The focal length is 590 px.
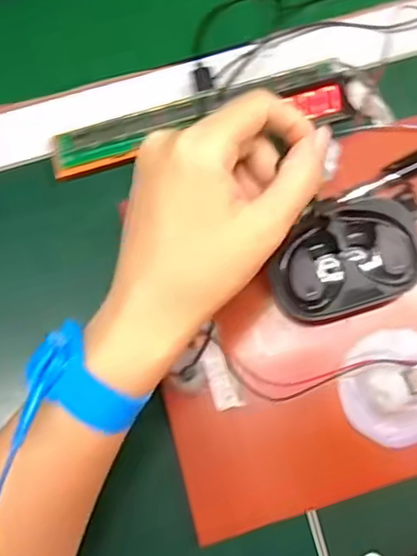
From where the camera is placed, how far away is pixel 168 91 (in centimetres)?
38.3

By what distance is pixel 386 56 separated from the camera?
36.9 cm

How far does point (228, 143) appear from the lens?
0.250m

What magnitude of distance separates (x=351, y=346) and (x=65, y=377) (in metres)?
0.165

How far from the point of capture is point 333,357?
1.138ft

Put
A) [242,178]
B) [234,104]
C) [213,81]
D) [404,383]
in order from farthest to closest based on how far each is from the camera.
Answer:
[213,81] → [404,383] → [242,178] → [234,104]

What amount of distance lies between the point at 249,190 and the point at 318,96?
78 mm

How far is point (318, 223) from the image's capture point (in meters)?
0.333

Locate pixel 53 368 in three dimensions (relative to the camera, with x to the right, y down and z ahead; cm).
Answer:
(-6.4, 3.7, 26.4)

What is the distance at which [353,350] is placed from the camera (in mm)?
344

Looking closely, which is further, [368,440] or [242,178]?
[368,440]

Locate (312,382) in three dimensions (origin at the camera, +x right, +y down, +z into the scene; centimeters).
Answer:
(6.1, 6.0, 34.9)

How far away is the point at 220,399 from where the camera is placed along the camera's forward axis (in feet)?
1.154

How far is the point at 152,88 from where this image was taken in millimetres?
386

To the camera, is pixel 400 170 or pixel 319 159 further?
pixel 400 170

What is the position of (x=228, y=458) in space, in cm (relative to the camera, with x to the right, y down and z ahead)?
(1.2, 9.9, 34.7)

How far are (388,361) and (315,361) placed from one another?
0.042m

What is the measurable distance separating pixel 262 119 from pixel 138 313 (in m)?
0.100

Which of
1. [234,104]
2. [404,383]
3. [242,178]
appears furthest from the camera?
[404,383]

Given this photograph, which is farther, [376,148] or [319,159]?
[376,148]

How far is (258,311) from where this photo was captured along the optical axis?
35.8cm

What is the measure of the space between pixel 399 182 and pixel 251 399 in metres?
0.157

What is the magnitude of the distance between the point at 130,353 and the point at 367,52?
0.253 meters
